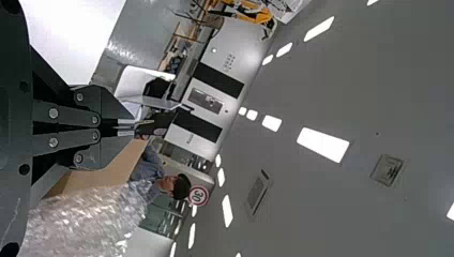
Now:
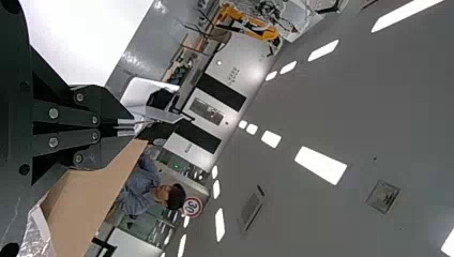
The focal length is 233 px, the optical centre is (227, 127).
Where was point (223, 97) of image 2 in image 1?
[220, 86]
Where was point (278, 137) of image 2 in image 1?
[279, 120]
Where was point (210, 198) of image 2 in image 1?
[215, 186]
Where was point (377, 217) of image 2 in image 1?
[382, 191]
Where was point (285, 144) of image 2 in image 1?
[286, 126]
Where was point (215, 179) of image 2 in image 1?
[219, 167]
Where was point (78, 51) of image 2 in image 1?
[62, 32]
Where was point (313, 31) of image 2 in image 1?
[307, 10]
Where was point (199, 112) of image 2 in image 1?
[198, 103]
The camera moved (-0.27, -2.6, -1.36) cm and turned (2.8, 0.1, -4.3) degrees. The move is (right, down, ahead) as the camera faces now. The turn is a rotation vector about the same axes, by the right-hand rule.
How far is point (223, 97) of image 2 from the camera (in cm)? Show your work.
In image 1: (220, 86)
Lens distortion: small
With the camera's turn undone = (220, 86) rotated by (-2.8, -0.1, 4.3) degrees = (222, 97)
Disparity in x = 222 - 223 = -1 px, too small to triangulate
Depth ≈ 968.9 cm
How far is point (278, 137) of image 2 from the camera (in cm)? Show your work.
In image 1: (279, 120)
Lens distortion: small
With the camera's turn undone = (279, 120) rotated by (-2.8, -0.1, 4.3) degrees = (279, 135)
Disparity in y = 135 - 137 = -2 px, too small to triangulate
Depth ≈ 496.1 cm
